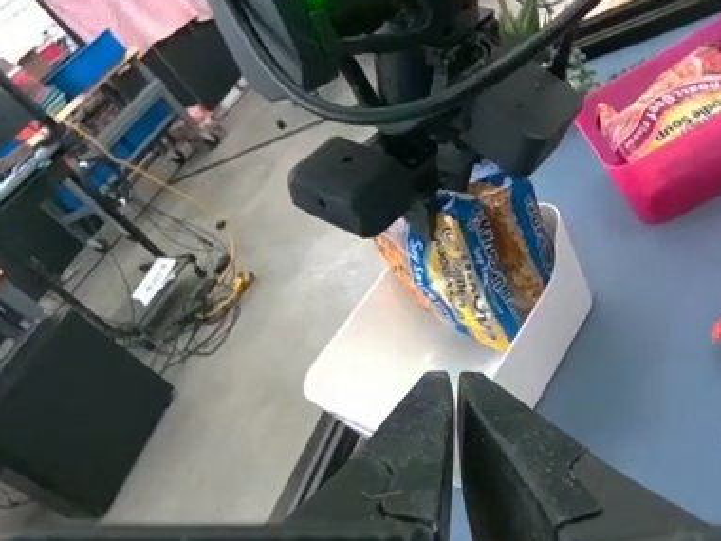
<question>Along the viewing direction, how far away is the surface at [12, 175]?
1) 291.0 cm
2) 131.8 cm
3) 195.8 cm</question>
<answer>1) 291.0 cm</answer>
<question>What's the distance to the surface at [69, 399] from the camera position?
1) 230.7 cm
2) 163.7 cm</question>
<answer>1) 230.7 cm</answer>
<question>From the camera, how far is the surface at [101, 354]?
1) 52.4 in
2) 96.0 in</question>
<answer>2) 96.0 in</answer>
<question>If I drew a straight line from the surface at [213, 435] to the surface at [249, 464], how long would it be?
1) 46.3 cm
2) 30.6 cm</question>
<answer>2) 30.6 cm</answer>
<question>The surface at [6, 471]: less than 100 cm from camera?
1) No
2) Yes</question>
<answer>1) No</answer>
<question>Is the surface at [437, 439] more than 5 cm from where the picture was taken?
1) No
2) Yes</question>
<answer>2) Yes</answer>
